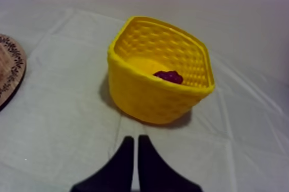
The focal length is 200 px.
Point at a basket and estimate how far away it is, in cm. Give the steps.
Pixel: (145, 102)
Edge pixels: (108, 48), (205, 97)
Span in the image = √((205 - 108)² + (97 - 48)²) = 109 px
Physical span ≈ 16.1 cm
Distance = focal length × physical span / span in the image = 200 × 16.1 / 109 = 29.5 cm
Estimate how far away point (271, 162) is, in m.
0.368
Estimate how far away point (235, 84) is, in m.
0.536
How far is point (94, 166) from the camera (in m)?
0.263
